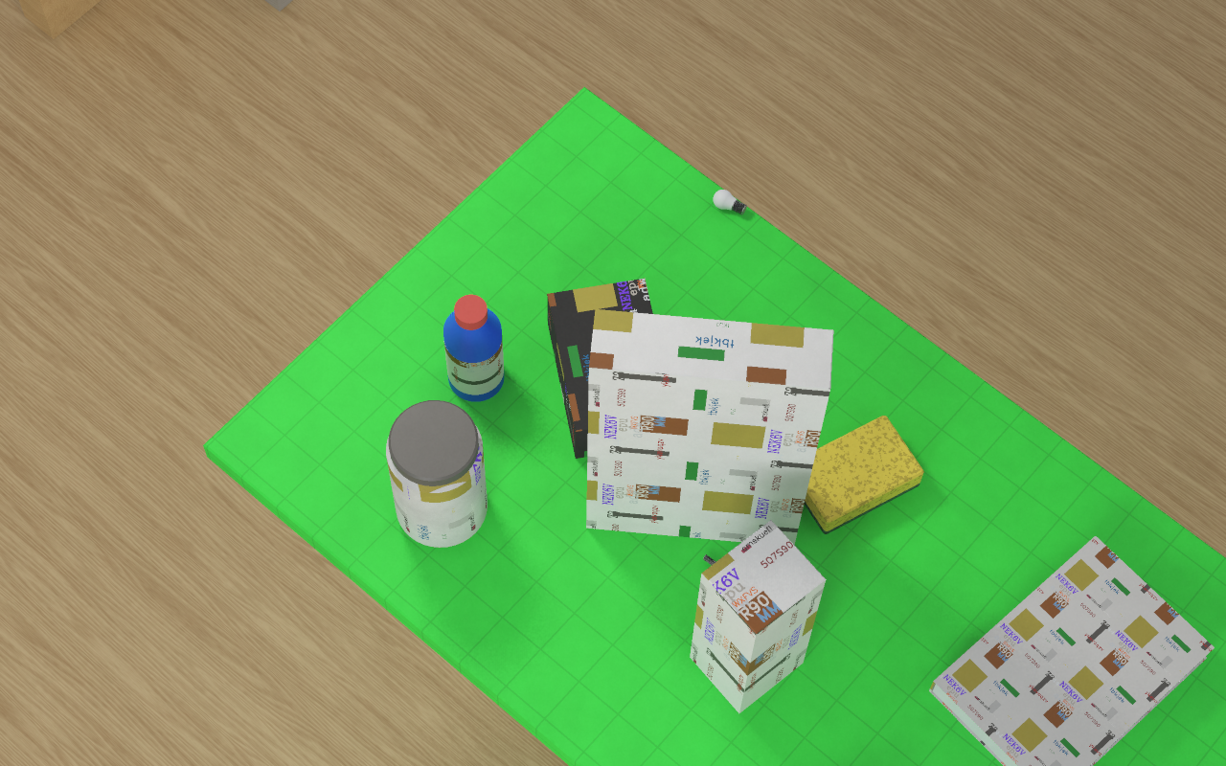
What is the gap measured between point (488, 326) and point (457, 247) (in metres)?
0.192

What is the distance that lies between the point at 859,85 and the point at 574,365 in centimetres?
127.4

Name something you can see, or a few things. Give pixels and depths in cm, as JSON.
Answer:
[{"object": "sponge", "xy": [860, 474], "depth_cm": 206.4}, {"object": "book", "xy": [1072, 665], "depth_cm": 198.6}]

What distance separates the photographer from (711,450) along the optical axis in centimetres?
189.4

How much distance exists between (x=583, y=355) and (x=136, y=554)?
3.312ft

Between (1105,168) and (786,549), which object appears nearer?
(786,549)

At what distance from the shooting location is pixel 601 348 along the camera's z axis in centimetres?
178.5

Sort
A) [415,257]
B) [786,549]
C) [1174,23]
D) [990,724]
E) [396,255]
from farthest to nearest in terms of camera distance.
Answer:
[1174,23]
[396,255]
[415,257]
[990,724]
[786,549]

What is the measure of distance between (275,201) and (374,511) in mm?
1131

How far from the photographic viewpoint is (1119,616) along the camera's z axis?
2.008 meters

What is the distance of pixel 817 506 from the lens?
6.726ft

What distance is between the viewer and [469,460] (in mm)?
1935

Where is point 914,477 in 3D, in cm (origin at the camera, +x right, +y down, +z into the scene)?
(28.0, 8.8, 206.5)

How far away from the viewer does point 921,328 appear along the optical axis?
119.48 inches

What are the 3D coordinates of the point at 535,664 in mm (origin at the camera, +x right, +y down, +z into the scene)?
(-70, 255, 2006)

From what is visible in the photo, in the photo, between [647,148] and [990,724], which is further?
[647,148]

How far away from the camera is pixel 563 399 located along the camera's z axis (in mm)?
2122

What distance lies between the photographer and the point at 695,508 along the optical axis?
200.5cm
